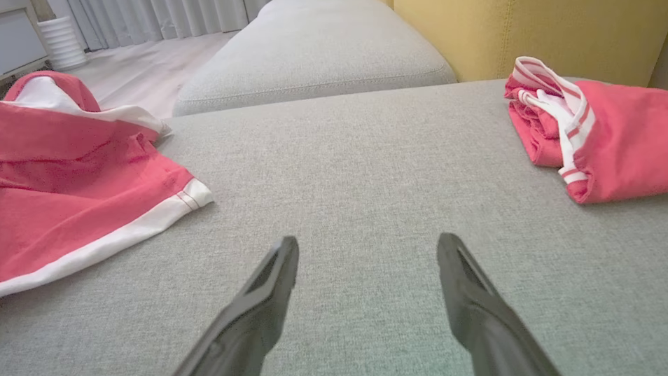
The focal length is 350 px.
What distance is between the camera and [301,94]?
660 mm

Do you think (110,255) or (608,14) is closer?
(110,255)

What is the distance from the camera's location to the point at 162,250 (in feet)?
0.734

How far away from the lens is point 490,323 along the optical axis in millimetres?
70

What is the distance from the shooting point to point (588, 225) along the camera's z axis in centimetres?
19.7

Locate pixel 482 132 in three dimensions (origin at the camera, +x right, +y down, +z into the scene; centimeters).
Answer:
(13.2, -4.9, 30.1)

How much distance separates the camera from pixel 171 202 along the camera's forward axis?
0.782 ft

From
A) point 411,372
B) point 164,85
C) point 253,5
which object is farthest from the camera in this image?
point 253,5

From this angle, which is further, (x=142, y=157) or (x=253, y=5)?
(x=253, y=5)

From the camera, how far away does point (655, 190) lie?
19.8cm

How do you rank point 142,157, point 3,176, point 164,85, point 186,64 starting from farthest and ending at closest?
point 186,64 → point 164,85 → point 142,157 → point 3,176

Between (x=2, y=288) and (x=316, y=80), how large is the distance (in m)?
0.544

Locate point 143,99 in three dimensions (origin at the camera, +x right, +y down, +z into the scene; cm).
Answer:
(-102.6, -47.6, 198.5)

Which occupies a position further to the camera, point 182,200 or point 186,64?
point 186,64

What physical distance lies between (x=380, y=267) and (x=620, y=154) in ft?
0.576

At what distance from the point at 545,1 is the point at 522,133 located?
36.0cm

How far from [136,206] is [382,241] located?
0.529ft

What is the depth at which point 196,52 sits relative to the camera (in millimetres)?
2938

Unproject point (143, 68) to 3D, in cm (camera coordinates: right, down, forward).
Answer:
(-138.4, -86.9, 270.0)

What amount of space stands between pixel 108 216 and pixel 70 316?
0.064 metres

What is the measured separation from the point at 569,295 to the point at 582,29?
1.778 ft

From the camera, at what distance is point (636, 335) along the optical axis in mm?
143

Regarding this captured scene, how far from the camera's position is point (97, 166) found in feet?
0.969
